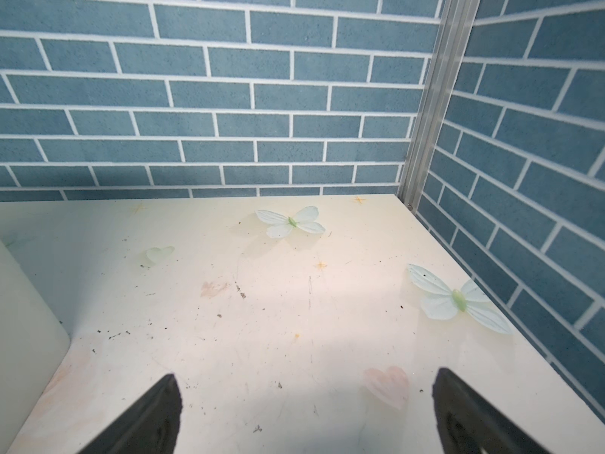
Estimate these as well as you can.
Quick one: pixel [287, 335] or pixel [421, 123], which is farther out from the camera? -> Pixel [421, 123]
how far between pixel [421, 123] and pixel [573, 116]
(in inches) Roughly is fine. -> Approx. 8 in
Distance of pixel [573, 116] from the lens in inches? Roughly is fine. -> Approx. 10 in
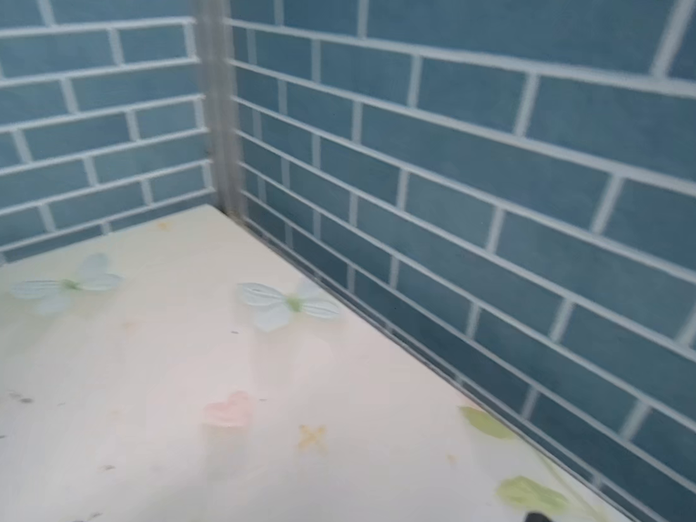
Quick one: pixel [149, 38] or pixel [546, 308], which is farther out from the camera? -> Pixel [149, 38]
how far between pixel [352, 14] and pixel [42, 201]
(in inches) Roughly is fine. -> Approx. 15 in
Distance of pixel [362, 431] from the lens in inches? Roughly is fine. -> Approx. 12 in
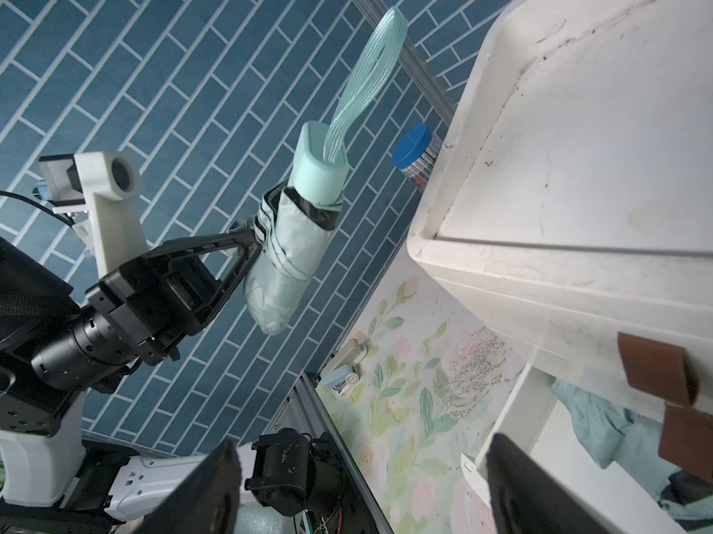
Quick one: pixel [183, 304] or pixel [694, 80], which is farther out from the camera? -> Pixel [183, 304]
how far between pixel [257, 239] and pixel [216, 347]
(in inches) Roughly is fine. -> Approx. 20 in
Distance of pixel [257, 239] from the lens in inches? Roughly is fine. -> Approx. 9 in
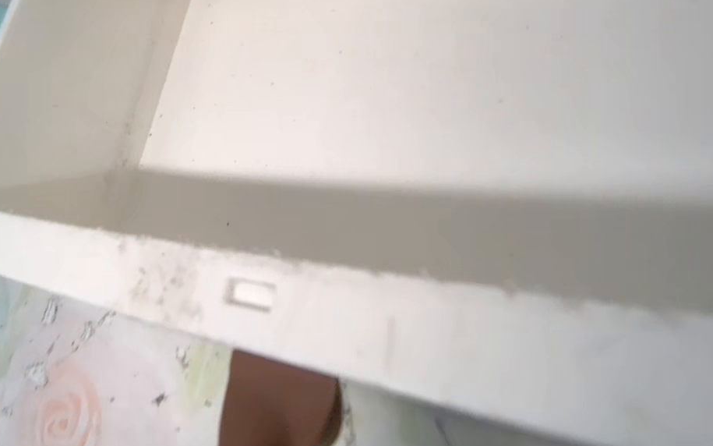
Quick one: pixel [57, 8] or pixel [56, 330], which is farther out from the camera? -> Pixel [56, 330]
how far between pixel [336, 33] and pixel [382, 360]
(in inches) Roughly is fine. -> Approx. 5 in
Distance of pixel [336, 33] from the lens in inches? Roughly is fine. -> Approx. 7 in
